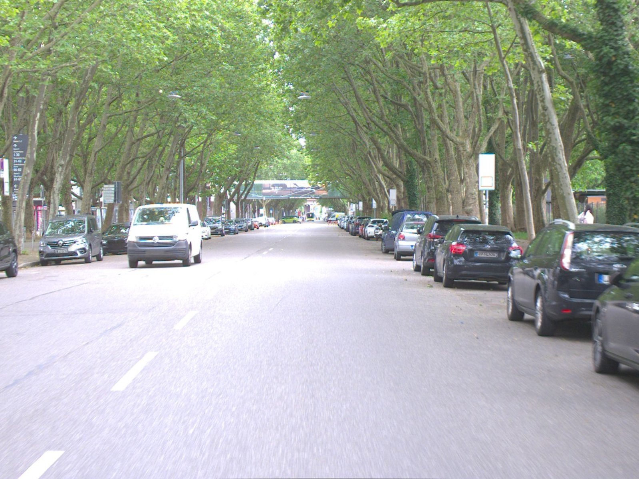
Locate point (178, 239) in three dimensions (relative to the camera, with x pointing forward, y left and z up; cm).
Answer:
(4155, 429, 0)

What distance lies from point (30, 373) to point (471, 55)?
39.0 m

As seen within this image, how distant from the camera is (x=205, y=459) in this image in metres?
8.51

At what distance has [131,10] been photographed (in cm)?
5108

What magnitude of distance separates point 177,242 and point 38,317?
21.7 metres

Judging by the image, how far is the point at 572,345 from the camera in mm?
16976

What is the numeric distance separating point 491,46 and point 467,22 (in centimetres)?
886

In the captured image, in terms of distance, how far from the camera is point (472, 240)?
29.7 m

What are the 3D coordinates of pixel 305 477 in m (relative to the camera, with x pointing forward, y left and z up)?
(8.00, 0.08, -1.38)

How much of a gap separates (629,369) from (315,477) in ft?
21.1

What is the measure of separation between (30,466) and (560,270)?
10552mm

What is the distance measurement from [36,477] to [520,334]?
10989 millimetres

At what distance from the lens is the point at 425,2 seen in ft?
113

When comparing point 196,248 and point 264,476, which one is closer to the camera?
point 264,476

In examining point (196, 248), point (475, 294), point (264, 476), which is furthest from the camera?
point (196, 248)

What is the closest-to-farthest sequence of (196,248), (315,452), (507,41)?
(315,452) < (196,248) < (507,41)

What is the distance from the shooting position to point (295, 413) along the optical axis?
10518 mm

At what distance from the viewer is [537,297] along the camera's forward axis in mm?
19169

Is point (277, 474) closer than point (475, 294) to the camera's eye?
Yes

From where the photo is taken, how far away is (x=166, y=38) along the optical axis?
55917 mm

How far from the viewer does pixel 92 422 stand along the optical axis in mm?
9955

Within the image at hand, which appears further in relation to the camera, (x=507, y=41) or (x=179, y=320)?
(x=507, y=41)

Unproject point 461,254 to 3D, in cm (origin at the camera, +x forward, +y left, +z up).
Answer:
(2994, -312, -32)
